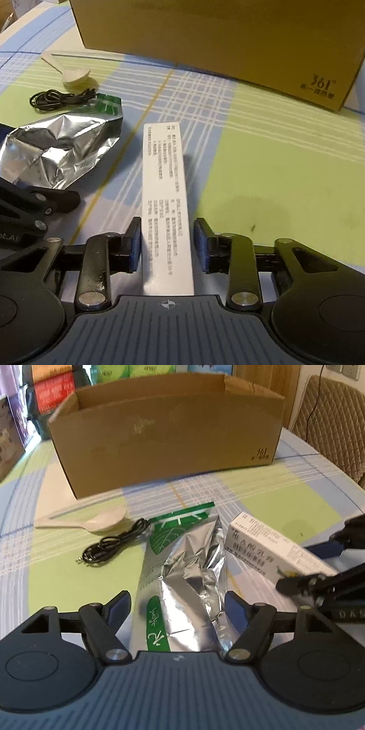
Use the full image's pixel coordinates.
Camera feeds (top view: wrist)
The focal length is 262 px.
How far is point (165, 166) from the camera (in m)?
0.146
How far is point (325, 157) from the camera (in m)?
0.200
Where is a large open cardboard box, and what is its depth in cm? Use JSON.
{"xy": [221, 35], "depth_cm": 22.7}
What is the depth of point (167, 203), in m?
0.131
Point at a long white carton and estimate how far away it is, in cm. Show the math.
Position in the image: (165, 185)
Opposite edges: (141, 211), (187, 207)
Apparent span = sqrt((187 - 141)^2 + (211 - 207)^2) = 46 px
Actual span: about 2.3 cm
Depth = focal length * actual span / apparent span = 262 * 2.3 / 46 = 13.1 cm
